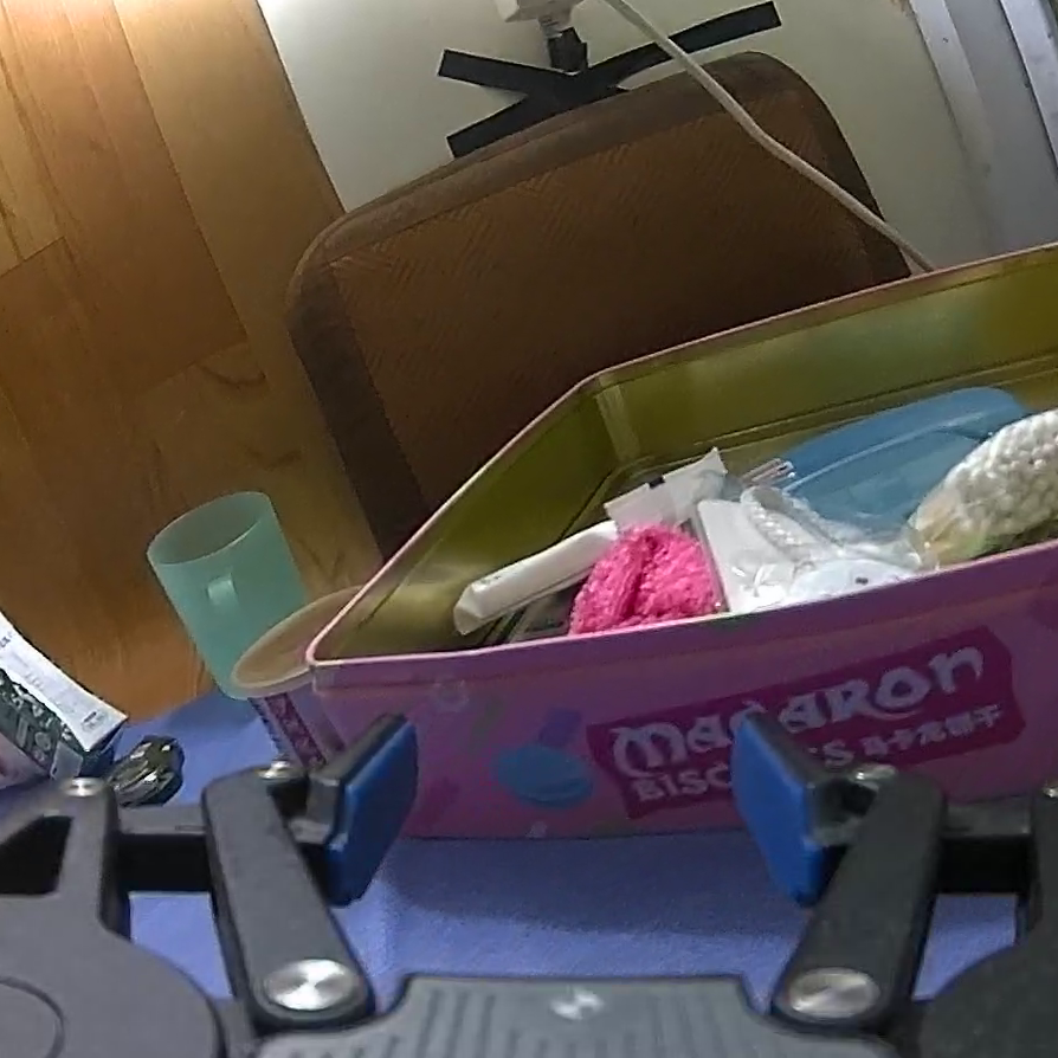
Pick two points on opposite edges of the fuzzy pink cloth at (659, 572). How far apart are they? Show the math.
Physical span ≈ 4.3 cm
Edges: (579, 586), (710, 564)
Span in pixels = sqrt((710 - 579)^2 + (586 - 564)^2) = 133 px
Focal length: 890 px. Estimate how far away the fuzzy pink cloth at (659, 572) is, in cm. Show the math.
Distance from the camera = focal length * physical span / span in pixels = 890 * 4.3 / 133 = 28.8 cm
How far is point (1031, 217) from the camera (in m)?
0.530
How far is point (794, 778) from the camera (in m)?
0.102
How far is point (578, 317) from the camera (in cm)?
51.6
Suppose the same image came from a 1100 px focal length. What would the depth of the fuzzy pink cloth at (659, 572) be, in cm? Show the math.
Distance from the camera = focal length * physical span / span in pixels = 1100 * 4.3 / 133 = 35.6 cm
